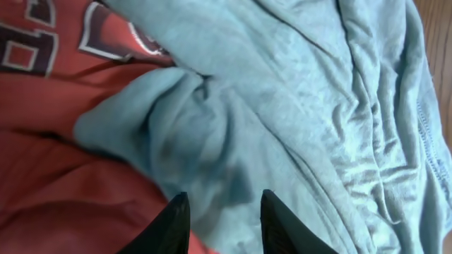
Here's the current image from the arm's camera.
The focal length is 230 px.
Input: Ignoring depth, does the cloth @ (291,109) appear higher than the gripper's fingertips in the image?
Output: Yes.
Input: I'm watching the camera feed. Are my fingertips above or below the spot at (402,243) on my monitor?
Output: Above.
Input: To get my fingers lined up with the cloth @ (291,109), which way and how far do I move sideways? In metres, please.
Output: Right: 0.040 m.
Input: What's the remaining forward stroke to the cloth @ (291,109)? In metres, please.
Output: 0.058 m.
